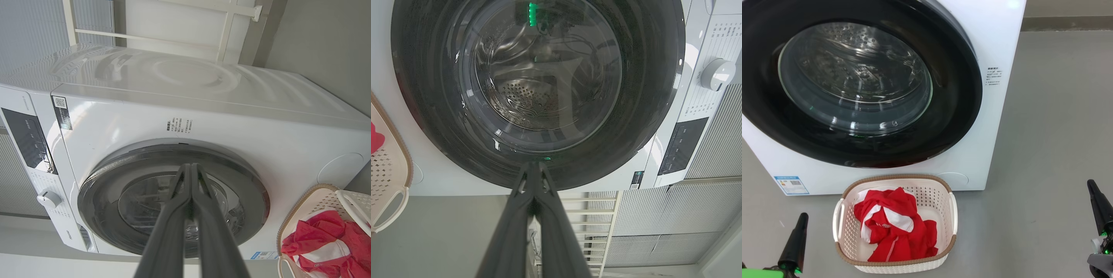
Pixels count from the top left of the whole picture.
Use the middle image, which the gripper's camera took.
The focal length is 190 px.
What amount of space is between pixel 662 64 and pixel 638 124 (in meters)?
0.11

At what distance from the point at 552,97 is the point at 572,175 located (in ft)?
0.58

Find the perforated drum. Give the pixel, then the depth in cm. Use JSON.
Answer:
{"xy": [531, 96], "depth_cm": 39.3}

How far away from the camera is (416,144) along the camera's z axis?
1.366 ft

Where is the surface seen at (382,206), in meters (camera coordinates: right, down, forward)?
(-0.355, 0.138, 0.350)

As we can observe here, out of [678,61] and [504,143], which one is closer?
[678,61]

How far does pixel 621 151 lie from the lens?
15.71 inches

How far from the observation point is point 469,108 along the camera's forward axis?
1.200 feet

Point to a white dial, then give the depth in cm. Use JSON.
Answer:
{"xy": [717, 74], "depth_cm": 34.9}

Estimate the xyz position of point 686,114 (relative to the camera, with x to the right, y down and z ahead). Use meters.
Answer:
(0.260, -0.050, 0.402)

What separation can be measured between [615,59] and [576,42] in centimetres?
7.4

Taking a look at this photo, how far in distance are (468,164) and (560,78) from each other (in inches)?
10.64

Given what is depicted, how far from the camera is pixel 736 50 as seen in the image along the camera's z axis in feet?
1.11

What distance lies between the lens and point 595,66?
35.1cm

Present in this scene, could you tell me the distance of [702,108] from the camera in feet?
1.31

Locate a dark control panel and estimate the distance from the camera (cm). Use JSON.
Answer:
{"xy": [680, 148], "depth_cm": 45.4}

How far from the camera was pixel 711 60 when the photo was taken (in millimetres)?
348

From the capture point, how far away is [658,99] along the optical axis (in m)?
0.33

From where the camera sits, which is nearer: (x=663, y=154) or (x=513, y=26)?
(x=513, y=26)
